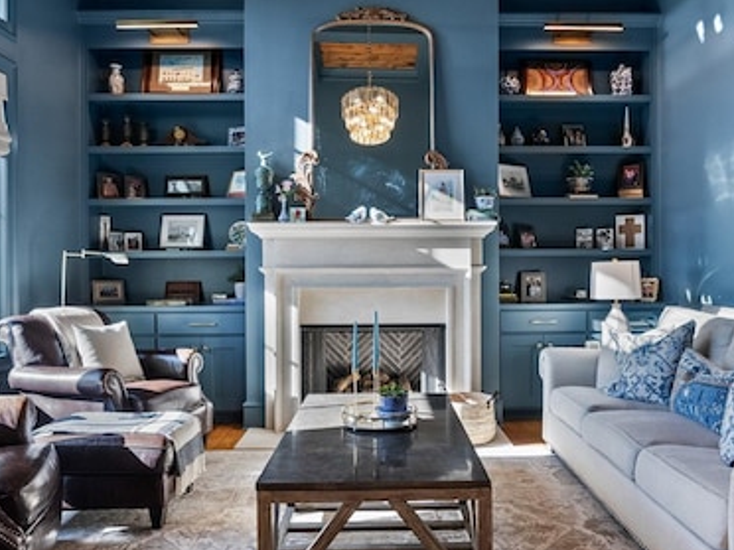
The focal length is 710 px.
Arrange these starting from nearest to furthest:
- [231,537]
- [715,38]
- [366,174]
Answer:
[231,537], [715,38], [366,174]

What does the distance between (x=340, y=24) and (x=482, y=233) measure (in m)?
1.91

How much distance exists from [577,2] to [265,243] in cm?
338

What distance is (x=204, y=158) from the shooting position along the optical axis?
5.97 meters

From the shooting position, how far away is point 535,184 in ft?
19.5

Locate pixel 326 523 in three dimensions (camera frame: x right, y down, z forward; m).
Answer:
(-0.14, 0.88, 2.50)

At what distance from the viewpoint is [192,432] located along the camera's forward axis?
3679 millimetres

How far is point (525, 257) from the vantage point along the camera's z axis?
19.3 ft

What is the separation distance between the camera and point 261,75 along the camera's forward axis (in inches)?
212

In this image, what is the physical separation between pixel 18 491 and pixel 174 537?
36.1 inches

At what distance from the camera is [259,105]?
5393mm

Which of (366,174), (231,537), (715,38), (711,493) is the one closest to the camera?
(711,493)

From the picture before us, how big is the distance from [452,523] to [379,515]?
60 cm

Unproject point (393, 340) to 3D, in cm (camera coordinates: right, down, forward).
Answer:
(21, 51, 550)

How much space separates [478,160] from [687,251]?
5.49 ft

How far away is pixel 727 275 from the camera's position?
4463mm

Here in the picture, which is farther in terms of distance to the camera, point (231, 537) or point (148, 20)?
point (148, 20)

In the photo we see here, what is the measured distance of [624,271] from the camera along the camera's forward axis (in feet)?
16.5

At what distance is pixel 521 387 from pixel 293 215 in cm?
223

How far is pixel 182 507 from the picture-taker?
3537mm

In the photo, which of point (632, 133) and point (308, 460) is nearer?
point (308, 460)

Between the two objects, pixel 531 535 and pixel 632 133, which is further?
pixel 632 133

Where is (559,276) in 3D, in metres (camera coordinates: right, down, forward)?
(1.62, 0.02, 5.92)
